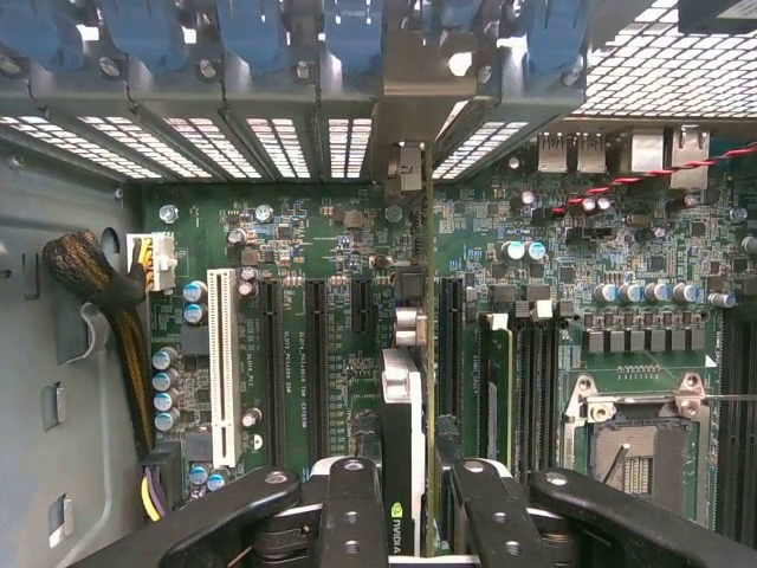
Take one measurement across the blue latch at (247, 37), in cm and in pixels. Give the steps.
True size ~ 1.3 cm
Edge pixels: (221, 37), (288, 37)
Size in pixels = 288 - 221 = 67 px
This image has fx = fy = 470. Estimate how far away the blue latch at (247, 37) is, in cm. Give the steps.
Distance = focal length * true size / size in pixels = 470 * 1.3 / 67 = 9.1 cm
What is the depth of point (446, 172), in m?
0.188
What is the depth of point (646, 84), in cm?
14.9
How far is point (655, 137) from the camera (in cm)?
19.1
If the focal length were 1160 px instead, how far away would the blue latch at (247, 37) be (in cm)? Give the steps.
Distance = focal length * true size / size in pixels = 1160 * 1.3 / 67 = 22.5 cm
